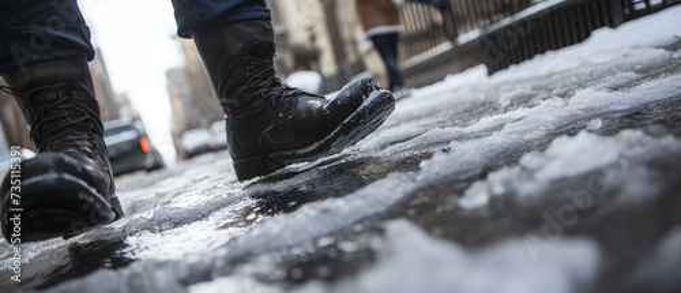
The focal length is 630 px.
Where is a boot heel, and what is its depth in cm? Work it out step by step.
Location: (254, 168)
Opposite edges: (234, 171), (278, 168)
Size in pixels = √((278 - 234)² + (171 - 168)²) = 44 px
Real size ≈ 8.0 cm
Depth = focal length × real size / size in pixels = 630 × 8.0 / 44 = 114.5 cm
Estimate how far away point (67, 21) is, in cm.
107.4
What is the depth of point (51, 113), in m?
1.019
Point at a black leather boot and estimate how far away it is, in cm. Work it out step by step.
Location: (279, 105)
Opposite edges: (194, 40), (354, 142)
Size in pixels = √((354 - 194)² + (142 - 40)²) = 190 px
Real size ≈ 33.2 cm
Depth = focal length × real size / size in pixels = 630 × 33.2 / 190 = 110.1 cm
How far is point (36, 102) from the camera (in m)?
1.023
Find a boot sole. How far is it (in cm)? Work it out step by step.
Location: (328, 143)
Opposite edges: (239, 179), (394, 105)
Size in pixels = √((394 - 239)² + (179 - 105)²) = 172 px
Real size ≈ 28.9 cm
Depth = focal length × real size / size in pixels = 630 × 28.9 / 172 = 105.9 cm
